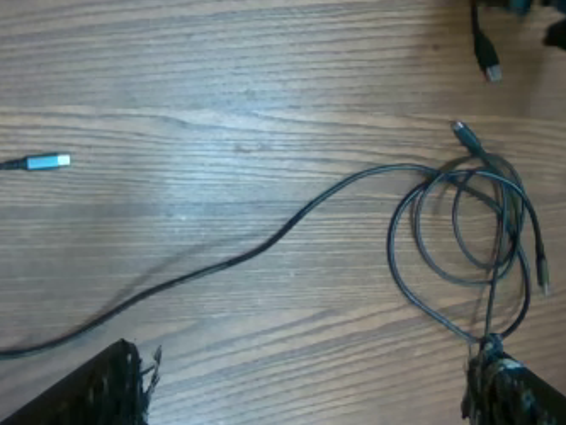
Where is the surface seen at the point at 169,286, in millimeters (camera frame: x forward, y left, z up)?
(432, 86, -56)

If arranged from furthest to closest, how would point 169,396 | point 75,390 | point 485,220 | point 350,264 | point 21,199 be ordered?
1. point 485,220
2. point 350,264
3. point 169,396
4. point 21,199
5. point 75,390

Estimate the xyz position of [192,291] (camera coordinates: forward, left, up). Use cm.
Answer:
(43.7, 6.9, -6.1)

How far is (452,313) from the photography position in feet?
1.612

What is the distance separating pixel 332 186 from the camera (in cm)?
46.2

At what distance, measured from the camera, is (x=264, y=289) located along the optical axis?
45.1 cm

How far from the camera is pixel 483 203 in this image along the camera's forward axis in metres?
0.497

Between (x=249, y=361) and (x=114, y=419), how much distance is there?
1.222ft

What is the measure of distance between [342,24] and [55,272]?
11.83 inches

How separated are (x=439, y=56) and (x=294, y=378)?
1.000ft

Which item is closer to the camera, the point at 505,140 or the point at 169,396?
the point at 169,396

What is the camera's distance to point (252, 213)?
1.466ft

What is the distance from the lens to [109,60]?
0.418m

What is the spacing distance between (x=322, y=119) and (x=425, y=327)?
0.203 m

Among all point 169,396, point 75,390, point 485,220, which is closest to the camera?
point 75,390

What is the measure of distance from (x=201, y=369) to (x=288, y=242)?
0.119 metres

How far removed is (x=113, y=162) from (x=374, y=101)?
220 mm

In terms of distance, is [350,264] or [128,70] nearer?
[128,70]

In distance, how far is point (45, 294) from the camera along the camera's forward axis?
412 mm

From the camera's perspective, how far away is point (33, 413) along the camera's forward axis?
0.237 feet

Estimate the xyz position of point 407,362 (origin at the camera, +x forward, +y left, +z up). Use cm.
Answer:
(48.2, -10.8, -13.0)

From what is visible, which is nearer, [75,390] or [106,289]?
[75,390]

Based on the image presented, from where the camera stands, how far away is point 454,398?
0.493 metres
